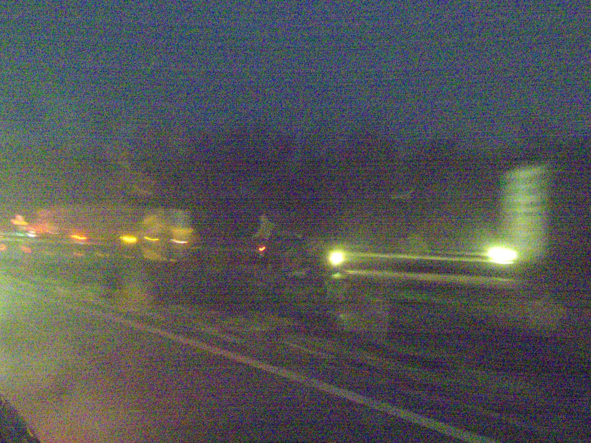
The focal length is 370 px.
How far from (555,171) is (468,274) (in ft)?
15.3

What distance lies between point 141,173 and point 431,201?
53.1 meters

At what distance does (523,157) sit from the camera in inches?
490

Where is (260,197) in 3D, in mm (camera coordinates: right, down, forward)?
(-5796, -3850, 60228)

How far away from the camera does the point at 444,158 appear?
62869 mm

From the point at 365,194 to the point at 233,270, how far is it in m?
48.4

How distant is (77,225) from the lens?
3847 cm

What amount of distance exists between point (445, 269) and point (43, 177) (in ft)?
290

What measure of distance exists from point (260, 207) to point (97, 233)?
26.9m

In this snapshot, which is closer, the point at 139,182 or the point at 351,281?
the point at 351,281

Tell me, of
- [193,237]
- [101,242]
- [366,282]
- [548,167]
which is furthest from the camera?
[193,237]

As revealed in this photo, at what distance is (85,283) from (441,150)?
6269 centimetres

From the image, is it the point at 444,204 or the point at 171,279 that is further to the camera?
the point at 444,204

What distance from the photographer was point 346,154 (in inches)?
2204

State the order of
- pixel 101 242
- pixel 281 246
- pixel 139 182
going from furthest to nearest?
pixel 139 182 → pixel 101 242 → pixel 281 246

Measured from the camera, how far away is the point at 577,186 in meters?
6.80

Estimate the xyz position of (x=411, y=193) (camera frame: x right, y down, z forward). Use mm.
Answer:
(16234, -3838, 51959)

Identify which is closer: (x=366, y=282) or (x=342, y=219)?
(x=366, y=282)

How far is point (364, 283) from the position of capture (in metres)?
14.2

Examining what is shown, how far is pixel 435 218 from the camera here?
47.5 meters

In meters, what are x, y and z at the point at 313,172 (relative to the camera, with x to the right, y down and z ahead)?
(3.19, -8.63, 67.63)

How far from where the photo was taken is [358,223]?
4680cm

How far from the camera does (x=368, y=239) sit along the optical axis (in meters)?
45.5
